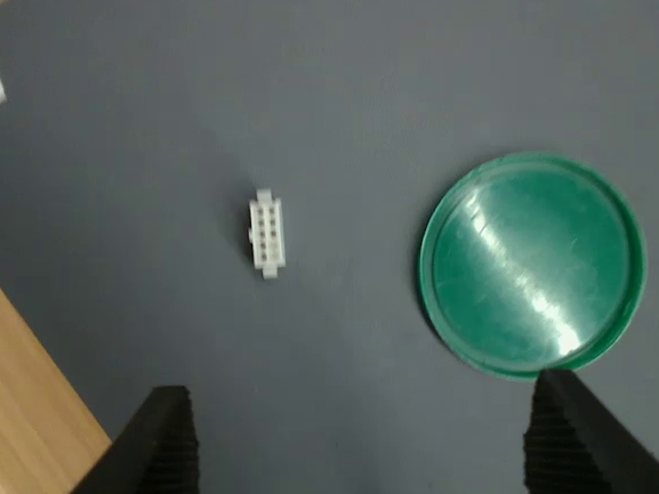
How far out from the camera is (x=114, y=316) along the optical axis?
0.262 meters

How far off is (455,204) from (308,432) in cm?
10.4

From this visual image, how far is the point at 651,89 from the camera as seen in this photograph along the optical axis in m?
0.271

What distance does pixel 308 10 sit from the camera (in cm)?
26.3

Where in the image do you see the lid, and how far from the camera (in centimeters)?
(531,265), 26.9 centimeters

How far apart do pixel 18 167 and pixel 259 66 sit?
97 mm

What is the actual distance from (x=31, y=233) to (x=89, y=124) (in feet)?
0.150

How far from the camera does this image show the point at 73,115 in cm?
25.9

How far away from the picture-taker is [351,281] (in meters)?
0.266

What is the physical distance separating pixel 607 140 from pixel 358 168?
0.318 ft

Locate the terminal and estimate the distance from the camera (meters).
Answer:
(268, 231), 0.244 meters

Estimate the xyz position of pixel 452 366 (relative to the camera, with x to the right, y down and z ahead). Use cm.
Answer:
(4.8, 4.6, 27.0)

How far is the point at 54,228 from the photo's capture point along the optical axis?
0.260m

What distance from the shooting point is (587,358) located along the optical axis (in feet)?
0.886

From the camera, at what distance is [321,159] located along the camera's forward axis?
26.4 centimetres

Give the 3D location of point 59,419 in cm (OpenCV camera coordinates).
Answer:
(-10.1, 6.4, 26.2)
